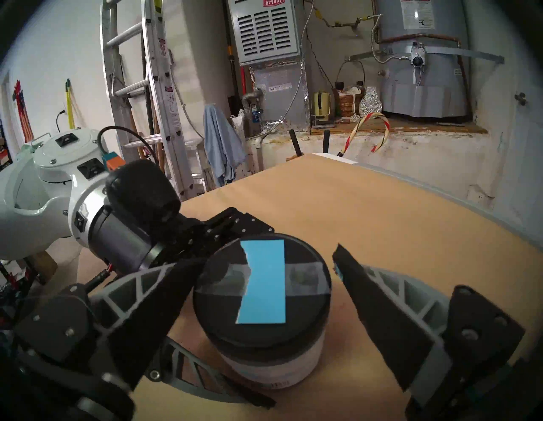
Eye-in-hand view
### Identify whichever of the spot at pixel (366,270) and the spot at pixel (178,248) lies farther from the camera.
Probably the spot at pixel (178,248).

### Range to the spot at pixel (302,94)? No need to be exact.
It's 130 cm away.

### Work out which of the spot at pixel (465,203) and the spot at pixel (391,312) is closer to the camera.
That would be the spot at pixel (391,312).

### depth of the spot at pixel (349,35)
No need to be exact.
144 cm from the camera.

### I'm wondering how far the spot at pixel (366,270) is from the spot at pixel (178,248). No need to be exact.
Close to 13 cm.

